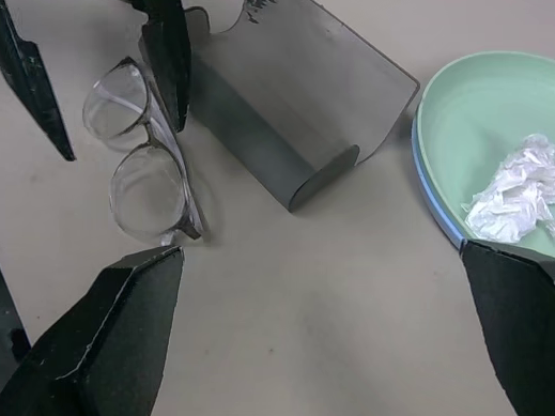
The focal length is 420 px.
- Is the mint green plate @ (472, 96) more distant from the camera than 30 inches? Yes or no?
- no
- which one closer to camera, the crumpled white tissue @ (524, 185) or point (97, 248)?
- point (97, 248)
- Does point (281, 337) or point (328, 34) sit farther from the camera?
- point (328, 34)
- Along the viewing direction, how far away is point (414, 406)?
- 7.6 inches
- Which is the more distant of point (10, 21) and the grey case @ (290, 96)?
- the grey case @ (290, 96)
